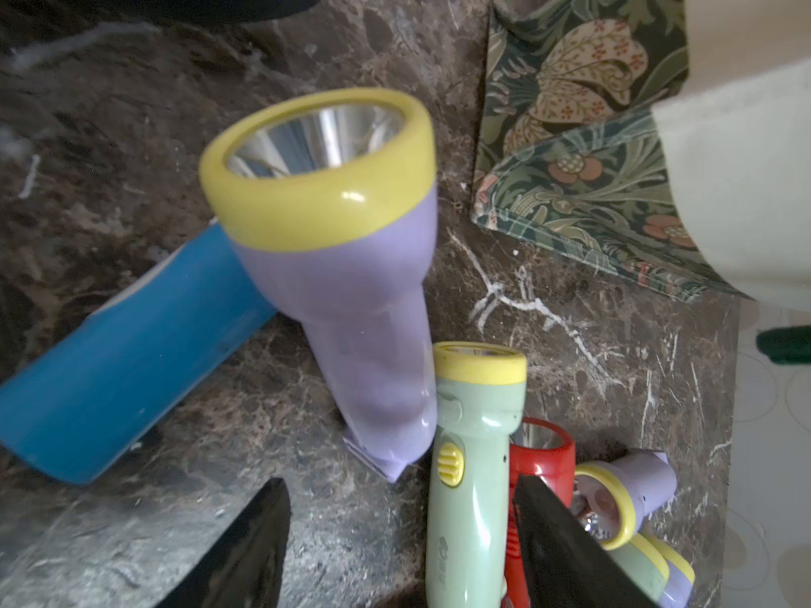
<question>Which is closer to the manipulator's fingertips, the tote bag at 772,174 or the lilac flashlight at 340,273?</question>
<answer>lilac flashlight</answer>
